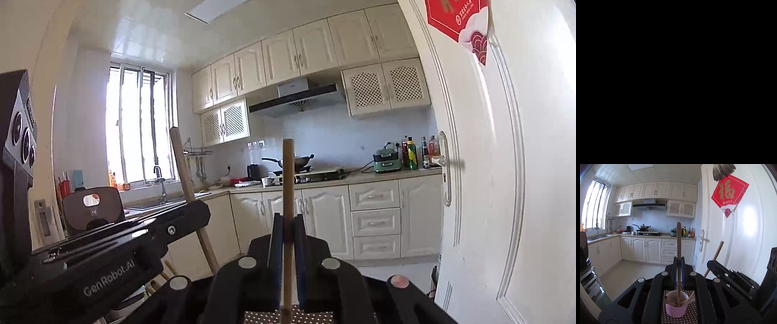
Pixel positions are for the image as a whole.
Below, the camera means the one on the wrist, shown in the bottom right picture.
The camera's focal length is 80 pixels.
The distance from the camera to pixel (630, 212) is 1.75 metres.
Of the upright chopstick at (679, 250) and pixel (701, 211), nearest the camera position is the upright chopstick at (679, 250).
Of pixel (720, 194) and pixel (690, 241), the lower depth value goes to pixel (720, 194).
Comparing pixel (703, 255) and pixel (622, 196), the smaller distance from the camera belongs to pixel (703, 255).
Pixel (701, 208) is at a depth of 1.56 metres.
